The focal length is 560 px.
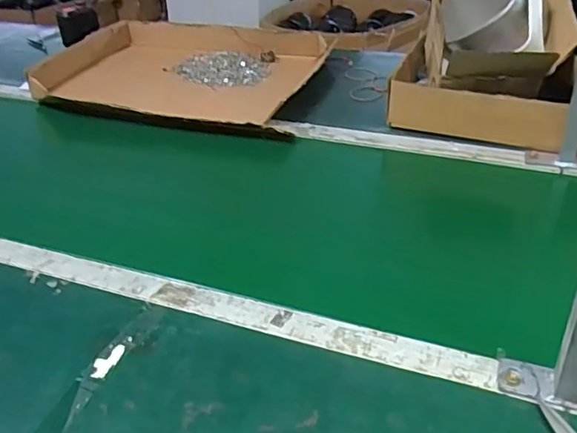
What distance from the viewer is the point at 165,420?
474 mm

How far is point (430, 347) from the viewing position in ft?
1.754

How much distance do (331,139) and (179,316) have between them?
45.4 cm

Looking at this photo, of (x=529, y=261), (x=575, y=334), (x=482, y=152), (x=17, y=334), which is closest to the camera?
(x=575, y=334)

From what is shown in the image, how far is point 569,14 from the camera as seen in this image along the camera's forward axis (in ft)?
2.775

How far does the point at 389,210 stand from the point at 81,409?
663mm

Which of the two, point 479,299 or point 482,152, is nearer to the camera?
point 482,152

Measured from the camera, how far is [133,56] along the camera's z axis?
1.233 m

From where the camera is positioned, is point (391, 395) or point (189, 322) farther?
point (189, 322)

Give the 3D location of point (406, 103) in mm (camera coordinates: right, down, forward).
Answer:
(188, -180, 898)

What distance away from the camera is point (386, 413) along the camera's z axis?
479 millimetres

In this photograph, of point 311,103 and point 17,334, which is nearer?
point 17,334

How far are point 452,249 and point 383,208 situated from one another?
146 mm

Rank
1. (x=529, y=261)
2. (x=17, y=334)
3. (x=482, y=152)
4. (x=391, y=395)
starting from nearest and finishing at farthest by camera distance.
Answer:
(x=391, y=395) → (x=17, y=334) → (x=482, y=152) → (x=529, y=261)

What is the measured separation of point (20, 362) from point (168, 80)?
29.00 inches

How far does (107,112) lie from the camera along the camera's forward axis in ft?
3.334

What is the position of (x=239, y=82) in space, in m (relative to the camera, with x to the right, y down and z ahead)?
(-0.096, -0.264, 1.114)

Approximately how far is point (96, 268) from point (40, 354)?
13.6 cm

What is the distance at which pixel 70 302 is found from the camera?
0.598 m

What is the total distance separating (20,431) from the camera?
471 millimetres

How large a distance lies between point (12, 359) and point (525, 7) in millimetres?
780

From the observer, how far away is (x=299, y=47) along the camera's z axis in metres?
1.220

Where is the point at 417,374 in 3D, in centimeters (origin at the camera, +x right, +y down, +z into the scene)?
(11.6, 14.3, 51.1)
